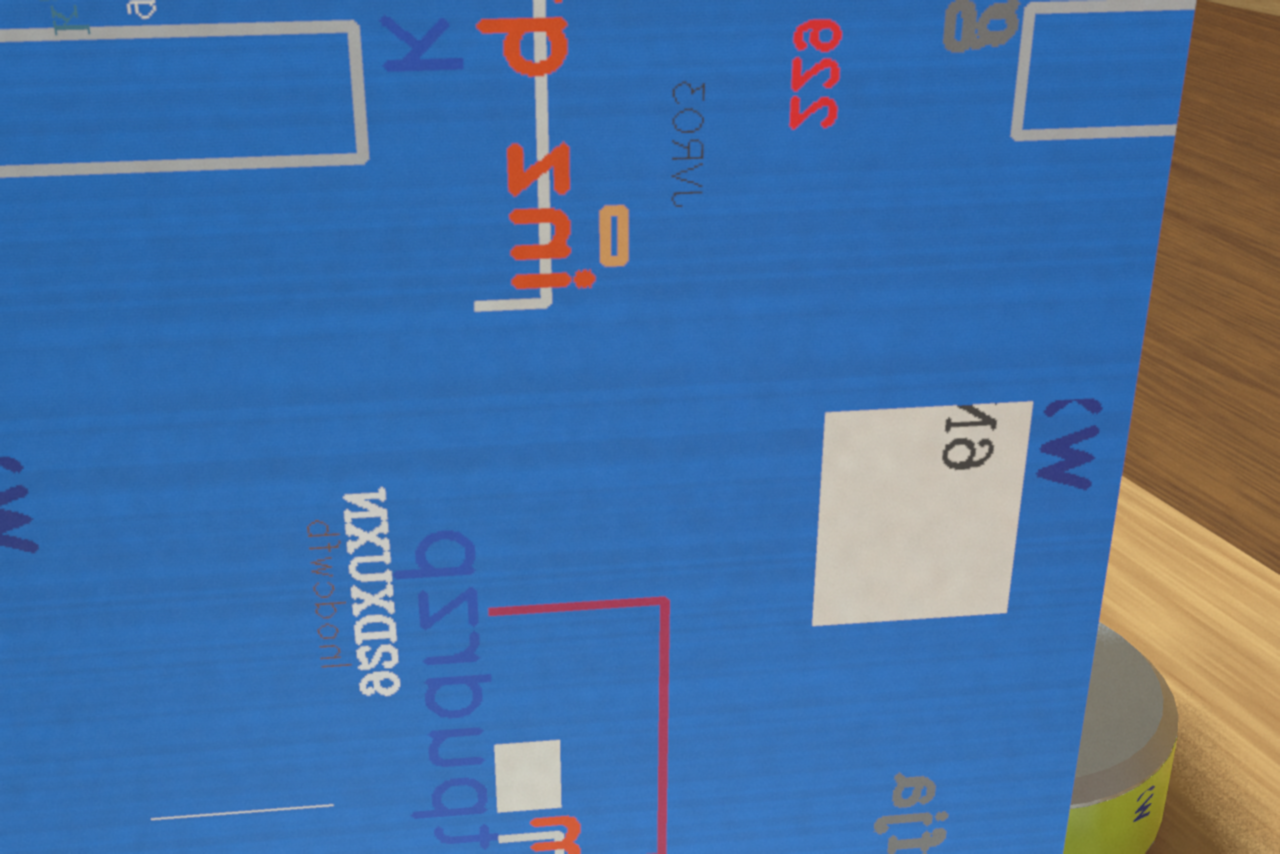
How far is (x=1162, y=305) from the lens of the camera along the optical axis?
237.0cm

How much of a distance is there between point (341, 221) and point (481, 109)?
25mm

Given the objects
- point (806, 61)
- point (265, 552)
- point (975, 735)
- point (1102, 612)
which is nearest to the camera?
point (806, 61)

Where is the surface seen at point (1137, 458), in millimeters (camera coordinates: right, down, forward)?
(583, 37, 1970)

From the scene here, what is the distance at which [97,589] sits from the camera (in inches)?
9.86

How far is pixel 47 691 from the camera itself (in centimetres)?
25.8

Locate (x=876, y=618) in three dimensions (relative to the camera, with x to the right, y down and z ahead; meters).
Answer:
(0.038, 0.031, 0.270)

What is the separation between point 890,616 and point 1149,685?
156 millimetres

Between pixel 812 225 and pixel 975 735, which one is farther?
pixel 975 735

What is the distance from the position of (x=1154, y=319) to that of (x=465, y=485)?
7.250 feet

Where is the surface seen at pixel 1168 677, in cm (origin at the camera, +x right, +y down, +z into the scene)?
(14.5, 6.9, 46.3)

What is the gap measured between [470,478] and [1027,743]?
0.109 metres

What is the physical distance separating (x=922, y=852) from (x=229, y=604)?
128 mm

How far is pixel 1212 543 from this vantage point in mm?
525

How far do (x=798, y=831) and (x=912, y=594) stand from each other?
0.050 meters

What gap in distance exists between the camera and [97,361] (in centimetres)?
23.4

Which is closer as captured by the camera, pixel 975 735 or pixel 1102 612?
pixel 975 735

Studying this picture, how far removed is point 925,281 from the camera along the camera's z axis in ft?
0.800

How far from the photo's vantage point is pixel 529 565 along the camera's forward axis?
0.258 meters

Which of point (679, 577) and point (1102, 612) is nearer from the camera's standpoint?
point (679, 577)

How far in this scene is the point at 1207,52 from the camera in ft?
11.702

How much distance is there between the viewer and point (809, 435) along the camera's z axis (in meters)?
0.253

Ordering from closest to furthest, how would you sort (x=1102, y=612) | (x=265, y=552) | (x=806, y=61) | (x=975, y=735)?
1. (x=806, y=61)
2. (x=265, y=552)
3. (x=975, y=735)
4. (x=1102, y=612)
